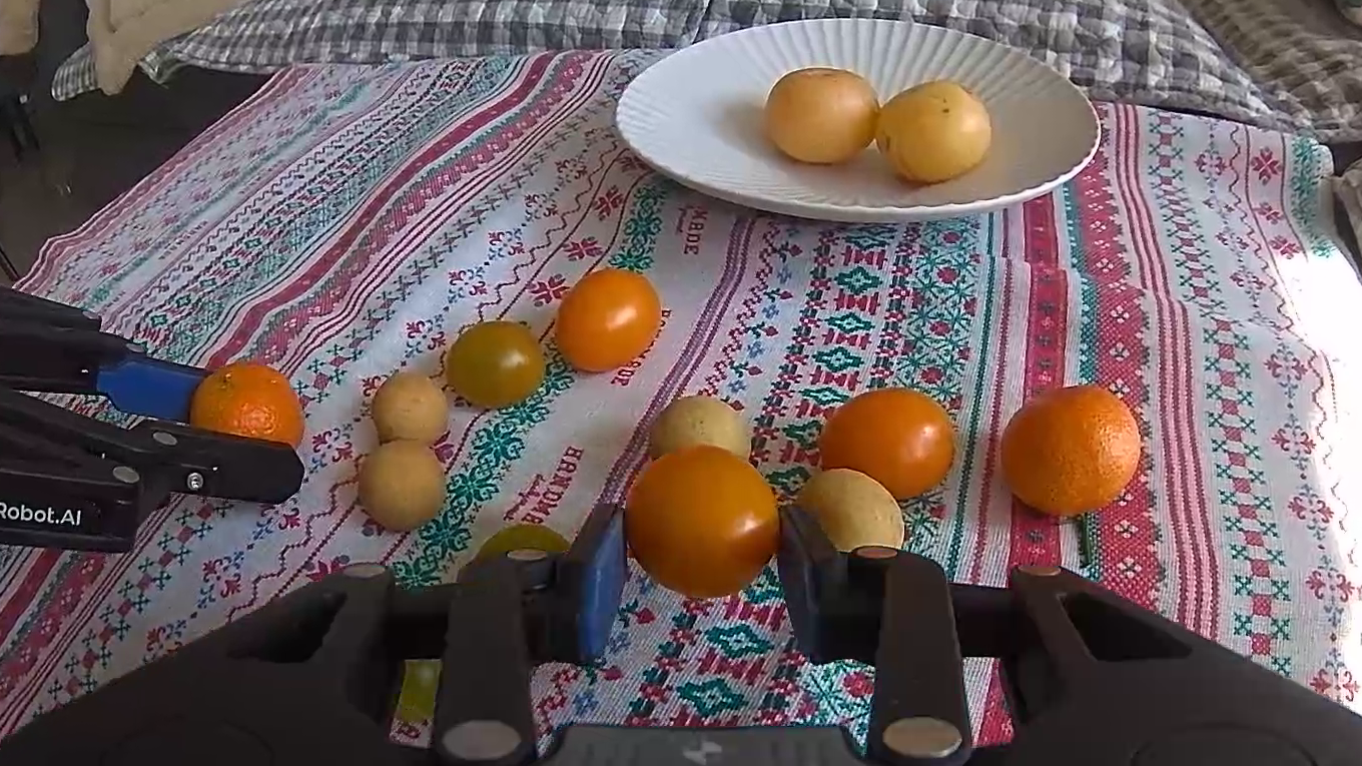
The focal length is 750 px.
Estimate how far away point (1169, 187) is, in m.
0.301
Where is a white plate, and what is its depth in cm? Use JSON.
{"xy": [695, 119], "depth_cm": 33.6}
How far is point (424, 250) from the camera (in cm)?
30.8
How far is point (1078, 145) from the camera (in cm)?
26.5
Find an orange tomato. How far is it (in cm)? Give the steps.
Position in the image: (703, 521)
Edges: (669, 588), (734, 456)
Span in pixels = √((734 - 669)² + (588 - 456)²) = 147 px
True span ≈ 2.8 cm
Depth = focal length · true span / span in pixels = 750 · 2.8 / 147 = 14.3 cm
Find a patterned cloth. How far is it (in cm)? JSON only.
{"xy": [906, 309], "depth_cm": 25.4}
